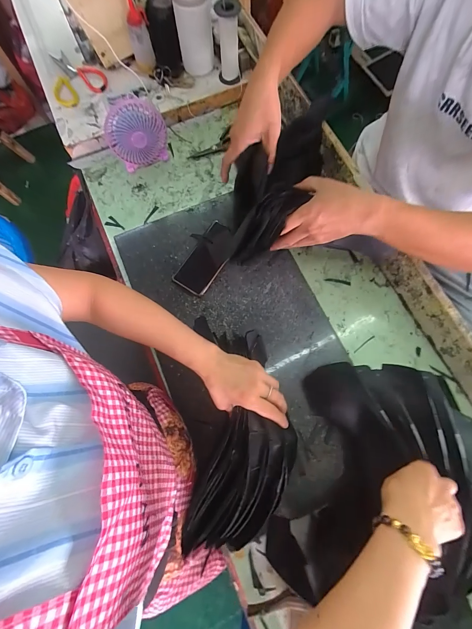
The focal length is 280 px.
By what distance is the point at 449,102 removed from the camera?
0.532 metres

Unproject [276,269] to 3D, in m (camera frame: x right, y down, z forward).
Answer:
(0.085, -0.095, 0.589)

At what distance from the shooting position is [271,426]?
0.403 m

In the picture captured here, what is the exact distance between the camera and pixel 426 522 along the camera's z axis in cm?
27.1

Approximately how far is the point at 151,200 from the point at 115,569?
0.672m

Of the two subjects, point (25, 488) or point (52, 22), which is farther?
point (52, 22)

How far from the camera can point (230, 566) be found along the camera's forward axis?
1.586 ft

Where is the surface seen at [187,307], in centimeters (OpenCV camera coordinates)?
(-9.8, -1.4, 57.3)

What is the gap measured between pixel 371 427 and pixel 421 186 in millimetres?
575

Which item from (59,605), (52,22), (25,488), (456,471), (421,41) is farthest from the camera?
(52,22)

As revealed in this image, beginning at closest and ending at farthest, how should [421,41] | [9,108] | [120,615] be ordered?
[120,615]
[421,41]
[9,108]

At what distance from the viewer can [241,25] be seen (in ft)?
2.364

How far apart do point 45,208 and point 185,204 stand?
4.948ft

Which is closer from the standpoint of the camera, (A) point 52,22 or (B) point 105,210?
(B) point 105,210

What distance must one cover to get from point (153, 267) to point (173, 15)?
0.606 metres

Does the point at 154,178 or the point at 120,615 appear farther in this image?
the point at 154,178

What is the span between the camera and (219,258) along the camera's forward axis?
23.01 inches

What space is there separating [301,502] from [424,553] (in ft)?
0.817

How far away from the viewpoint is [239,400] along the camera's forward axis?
1.315 feet

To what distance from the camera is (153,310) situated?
40.5 cm

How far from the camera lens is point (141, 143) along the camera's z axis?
24.91 inches

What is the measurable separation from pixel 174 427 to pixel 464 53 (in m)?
0.791

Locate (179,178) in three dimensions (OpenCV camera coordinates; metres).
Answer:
(-0.140, -0.335, 0.694)
